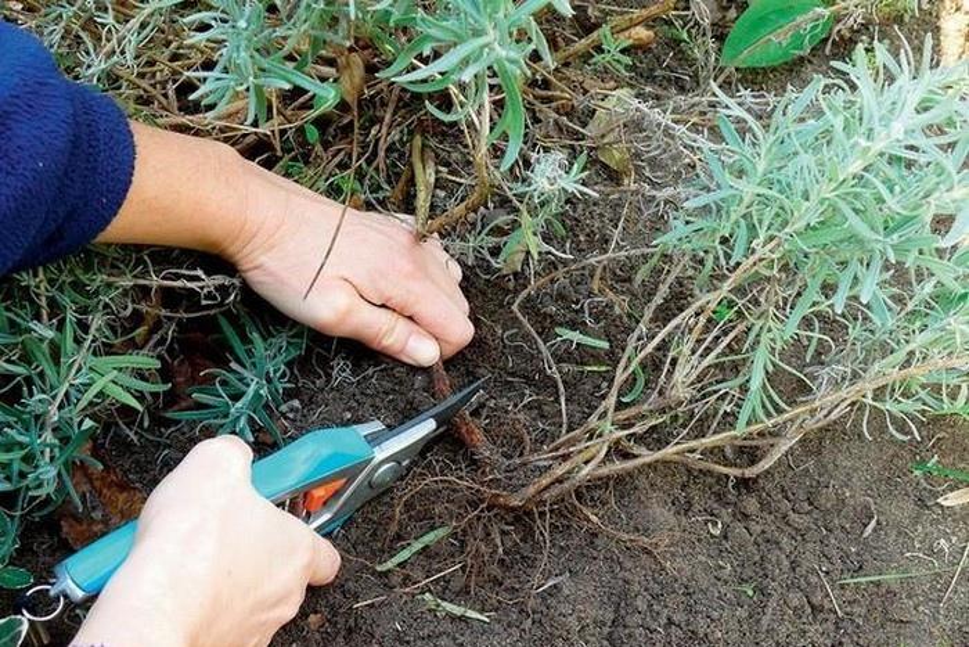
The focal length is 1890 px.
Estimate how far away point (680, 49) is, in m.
1.008
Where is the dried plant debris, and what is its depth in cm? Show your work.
Pixel: (453, 608)
Edge pixels: (421, 599), (490, 621)
Size in the image = √((490 − 421)² + (621 − 599)²) = 72 px
True size ≈ 3.2 cm
Depth = focal length × true size ÷ size in the image = 1890 × 3.2 ÷ 72 = 84.0 cm
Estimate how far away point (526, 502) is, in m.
0.830
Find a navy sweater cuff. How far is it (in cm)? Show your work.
Pixel: (92, 173)
Edge pixels: (72, 251), (110, 99)
Size in the image = √((110 − 72)² + (251 − 99)²) = 157 px
True size ≈ 6.6 cm
Depth = focal length × true size ÷ size in the image = 1890 × 6.6 ÷ 157 = 79.5 cm
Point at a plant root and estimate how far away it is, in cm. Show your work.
Pixel: (461, 417)
Edge pixels: (433, 366), (485, 459)
Size in the image = √((485 − 433)² + (459 − 366)²) = 107 px
True size ≈ 4.8 cm
Depth = focal length × true size ÷ size in the image = 1890 × 4.8 ÷ 107 = 84.8 cm
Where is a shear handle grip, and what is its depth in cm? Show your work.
Pixel: (265, 480)
Edge pixels: (51, 590), (361, 438)
Size in the image = √((361 − 51)² + (590 − 438)²) = 345 px
True size ≈ 14.3 cm
Depth = focal length × true size ÷ size in the image = 1890 × 14.3 ÷ 345 = 78.3 cm
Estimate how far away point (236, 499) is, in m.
0.751
